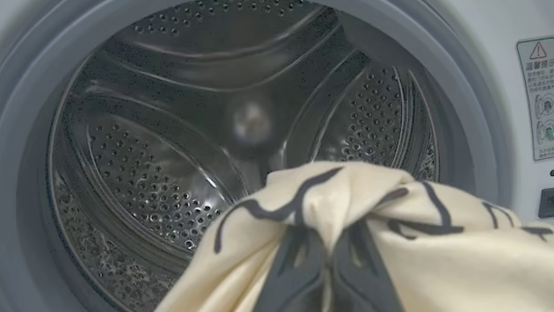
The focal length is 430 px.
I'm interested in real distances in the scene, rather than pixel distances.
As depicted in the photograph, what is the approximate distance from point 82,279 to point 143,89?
0.311m

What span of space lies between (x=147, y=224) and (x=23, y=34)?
454 millimetres

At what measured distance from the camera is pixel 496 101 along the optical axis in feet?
0.854

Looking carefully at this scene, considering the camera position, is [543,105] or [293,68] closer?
[543,105]

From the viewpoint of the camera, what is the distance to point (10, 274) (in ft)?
0.879

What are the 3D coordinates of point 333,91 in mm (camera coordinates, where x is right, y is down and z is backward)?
(80, -90, -618)

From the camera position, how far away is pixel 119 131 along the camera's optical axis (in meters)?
0.609

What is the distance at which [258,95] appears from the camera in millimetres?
597

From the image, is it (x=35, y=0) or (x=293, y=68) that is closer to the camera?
(x=35, y=0)

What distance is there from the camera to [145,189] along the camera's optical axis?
637mm

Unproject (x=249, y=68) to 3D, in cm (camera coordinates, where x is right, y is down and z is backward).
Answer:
(-3.6, -11.2, -57.8)

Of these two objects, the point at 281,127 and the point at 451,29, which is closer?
the point at 451,29

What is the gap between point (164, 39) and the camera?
558mm

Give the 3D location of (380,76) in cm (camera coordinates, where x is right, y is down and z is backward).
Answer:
(14.5, -11.1, -60.4)

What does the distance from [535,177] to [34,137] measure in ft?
1.015

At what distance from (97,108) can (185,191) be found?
0.158 m

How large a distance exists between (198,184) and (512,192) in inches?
17.87

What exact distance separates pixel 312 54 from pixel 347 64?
0.173 ft

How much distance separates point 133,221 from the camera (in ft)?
2.119

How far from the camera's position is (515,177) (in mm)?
277

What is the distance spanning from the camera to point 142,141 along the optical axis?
0.615 m
